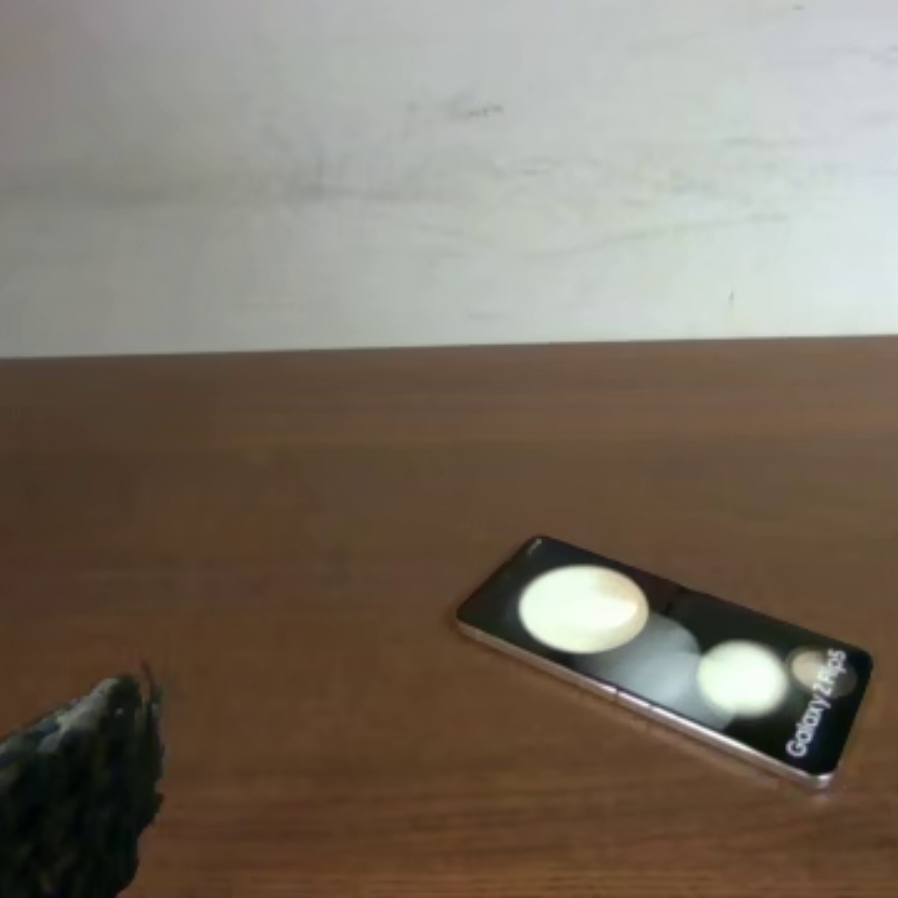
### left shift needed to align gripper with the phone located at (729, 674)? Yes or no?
no

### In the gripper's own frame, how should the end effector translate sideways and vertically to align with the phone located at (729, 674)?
Move 72 millimeters to the right and 150 millimeters down.

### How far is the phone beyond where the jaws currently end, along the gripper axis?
The phone: 179 millimeters.

